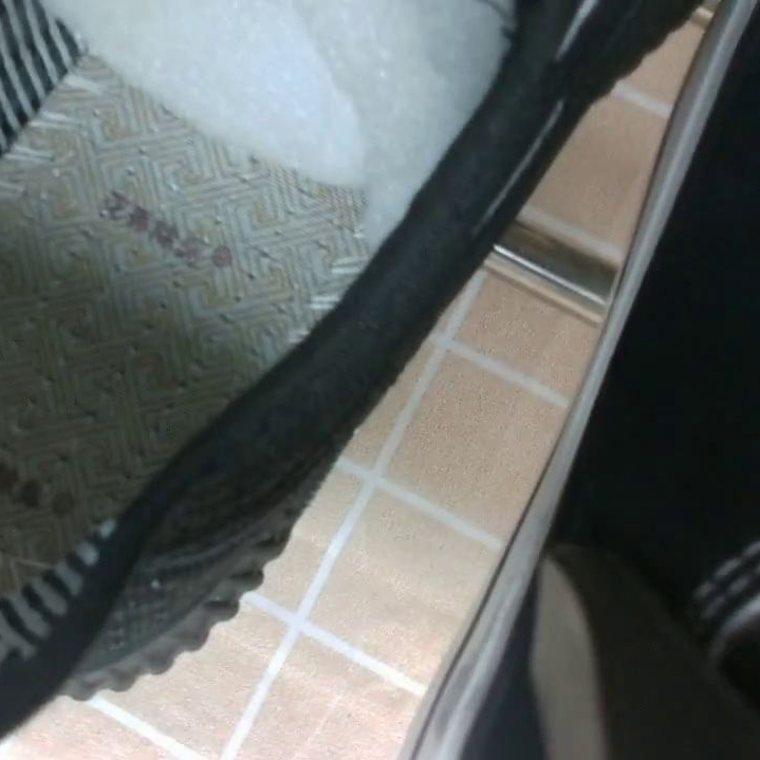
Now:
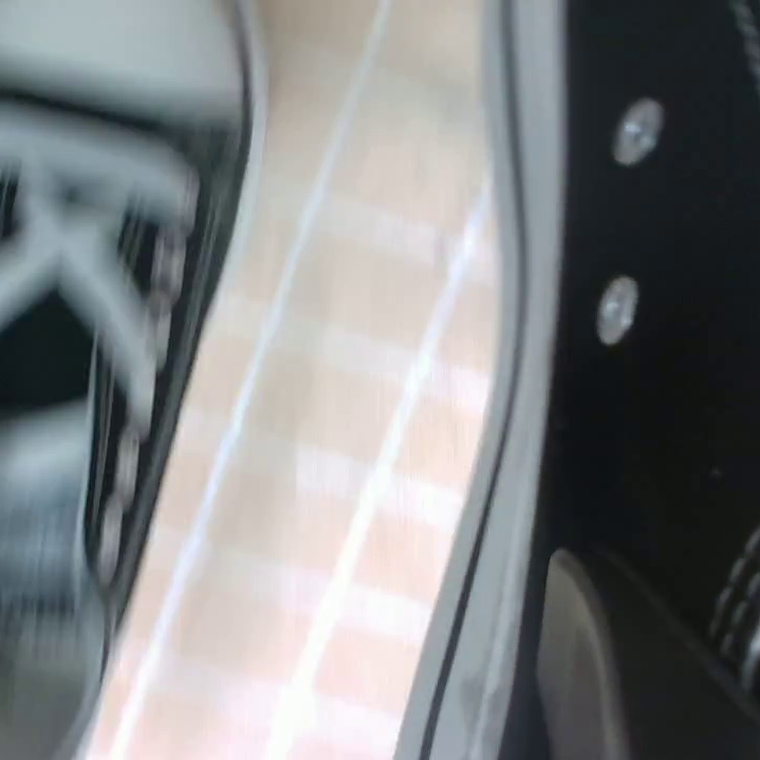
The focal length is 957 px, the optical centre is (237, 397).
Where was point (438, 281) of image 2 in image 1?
out of view
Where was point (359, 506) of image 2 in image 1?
out of view
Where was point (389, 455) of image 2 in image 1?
out of view
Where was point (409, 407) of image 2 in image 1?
out of view
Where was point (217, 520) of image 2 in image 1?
out of view
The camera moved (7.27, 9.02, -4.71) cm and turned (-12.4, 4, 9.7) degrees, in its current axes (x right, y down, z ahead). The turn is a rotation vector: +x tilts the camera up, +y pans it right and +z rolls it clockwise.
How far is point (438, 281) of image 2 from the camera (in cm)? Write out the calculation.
Same point in image 1: out of view, so can't triangulate
Depth ≈ 28.8 cm
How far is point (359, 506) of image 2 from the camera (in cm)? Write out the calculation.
Same point in image 1: out of view, so can't triangulate
Depth ≈ 29.8 cm
